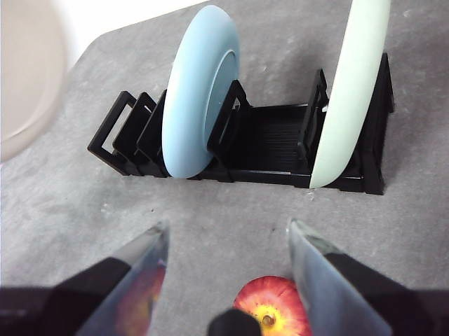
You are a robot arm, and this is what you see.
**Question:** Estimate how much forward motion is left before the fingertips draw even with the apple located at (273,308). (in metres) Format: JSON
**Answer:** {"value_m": 0.076}

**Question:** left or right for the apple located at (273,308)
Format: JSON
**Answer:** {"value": "right"}

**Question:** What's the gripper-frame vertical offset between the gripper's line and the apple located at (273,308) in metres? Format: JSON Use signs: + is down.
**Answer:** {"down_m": 0.121}

